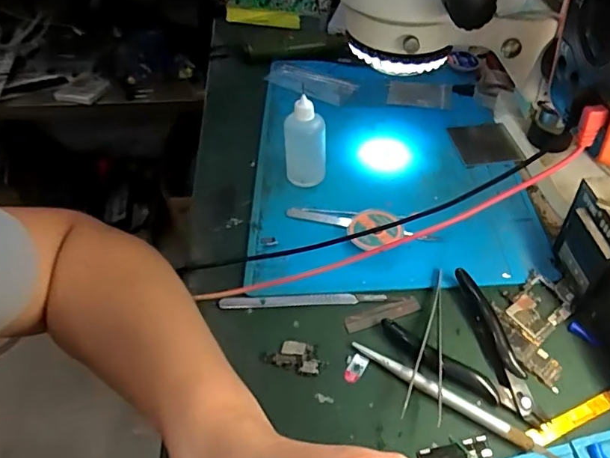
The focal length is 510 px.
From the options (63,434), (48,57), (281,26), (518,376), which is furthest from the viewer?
(63,434)

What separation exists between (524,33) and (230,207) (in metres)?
0.281

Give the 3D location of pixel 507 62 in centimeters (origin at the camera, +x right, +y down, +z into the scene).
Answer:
(16.5, -13.6, 38.5)

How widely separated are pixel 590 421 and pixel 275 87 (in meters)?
0.454

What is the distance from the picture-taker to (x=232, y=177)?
0.476m

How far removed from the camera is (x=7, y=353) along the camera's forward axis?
4.233 feet

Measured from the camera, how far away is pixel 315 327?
367mm

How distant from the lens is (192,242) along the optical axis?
0.426 meters

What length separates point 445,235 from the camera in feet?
1.340

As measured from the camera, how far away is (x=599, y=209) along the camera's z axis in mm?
318

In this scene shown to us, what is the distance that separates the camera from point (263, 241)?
42.6 centimetres

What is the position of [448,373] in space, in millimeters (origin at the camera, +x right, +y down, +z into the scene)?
(95, 95, 325)

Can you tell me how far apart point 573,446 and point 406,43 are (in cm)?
28.7

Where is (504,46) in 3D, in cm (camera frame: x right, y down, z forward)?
(15.8, -14.4, 37.3)

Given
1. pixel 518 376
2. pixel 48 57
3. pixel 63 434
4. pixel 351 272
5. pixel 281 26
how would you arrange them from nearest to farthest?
1. pixel 518 376
2. pixel 351 272
3. pixel 281 26
4. pixel 48 57
5. pixel 63 434

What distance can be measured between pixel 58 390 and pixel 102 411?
109mm

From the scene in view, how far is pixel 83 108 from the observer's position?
40.16 inches

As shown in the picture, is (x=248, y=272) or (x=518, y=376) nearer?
(x=518, y=376)

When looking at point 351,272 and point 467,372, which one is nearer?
point 467,372

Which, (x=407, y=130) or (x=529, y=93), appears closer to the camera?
(x=529, y=93)

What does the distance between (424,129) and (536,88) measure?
138 millimetres

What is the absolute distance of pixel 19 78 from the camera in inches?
40.55

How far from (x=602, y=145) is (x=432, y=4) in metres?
0.151
